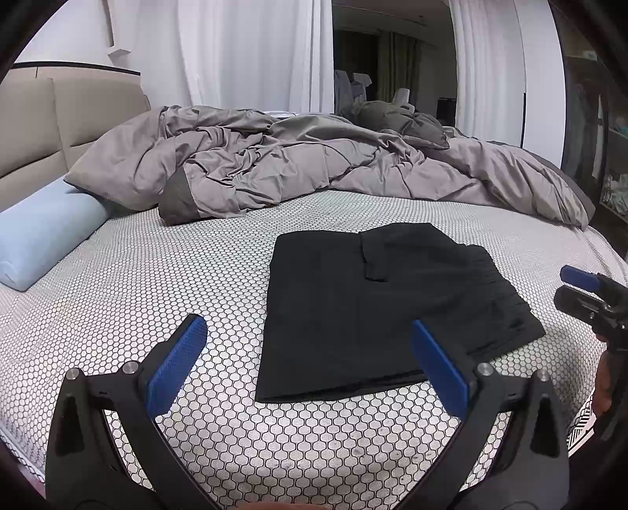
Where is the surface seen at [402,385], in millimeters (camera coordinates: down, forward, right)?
(126, 189, 88)

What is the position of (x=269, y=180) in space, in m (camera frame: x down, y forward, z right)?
(-0.185, 0.629, -0.103)

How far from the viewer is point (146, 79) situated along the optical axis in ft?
4.062

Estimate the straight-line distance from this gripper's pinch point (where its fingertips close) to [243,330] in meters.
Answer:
0.163

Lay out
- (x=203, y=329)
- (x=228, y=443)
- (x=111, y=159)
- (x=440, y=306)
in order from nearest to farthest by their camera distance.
1. (x=203, y=329)
2. (x=228, y=443)
3. (x=440, y=306)
4. (x=111, y=159)

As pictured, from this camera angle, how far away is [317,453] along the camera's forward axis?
0.466 ft

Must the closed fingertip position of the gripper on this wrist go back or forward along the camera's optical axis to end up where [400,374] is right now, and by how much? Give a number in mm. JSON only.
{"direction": "forward", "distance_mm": 62}

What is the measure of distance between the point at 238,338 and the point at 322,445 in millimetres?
149

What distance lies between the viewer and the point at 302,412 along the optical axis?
176 mm

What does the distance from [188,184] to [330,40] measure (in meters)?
1.655

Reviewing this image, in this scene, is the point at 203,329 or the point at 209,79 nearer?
the point at 203,329

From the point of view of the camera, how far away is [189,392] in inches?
7.39

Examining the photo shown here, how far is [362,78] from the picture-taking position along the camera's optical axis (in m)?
2.471

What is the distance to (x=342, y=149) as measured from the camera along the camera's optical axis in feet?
2.441

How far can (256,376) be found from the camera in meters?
0.210

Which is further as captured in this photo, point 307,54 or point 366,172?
point 307,54

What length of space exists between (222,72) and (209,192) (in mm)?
1532

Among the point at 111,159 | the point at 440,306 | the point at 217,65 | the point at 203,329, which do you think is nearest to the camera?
the point at 203,329

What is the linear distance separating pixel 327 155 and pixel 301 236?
0.437m

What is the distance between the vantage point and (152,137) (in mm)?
634

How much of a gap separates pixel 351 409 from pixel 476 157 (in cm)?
91.9

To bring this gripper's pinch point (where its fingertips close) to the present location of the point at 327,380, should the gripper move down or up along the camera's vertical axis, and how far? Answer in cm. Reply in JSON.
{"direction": "down", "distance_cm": 8.3}

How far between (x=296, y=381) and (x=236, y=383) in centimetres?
5.9

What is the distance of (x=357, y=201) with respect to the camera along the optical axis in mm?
643

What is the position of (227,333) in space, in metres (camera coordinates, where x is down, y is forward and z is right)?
(0.096, 0.257, -0.093)

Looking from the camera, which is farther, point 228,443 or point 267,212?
point 267,212

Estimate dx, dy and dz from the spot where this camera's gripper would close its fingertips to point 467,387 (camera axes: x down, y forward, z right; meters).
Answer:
(0.010, -0.073, 0.052)
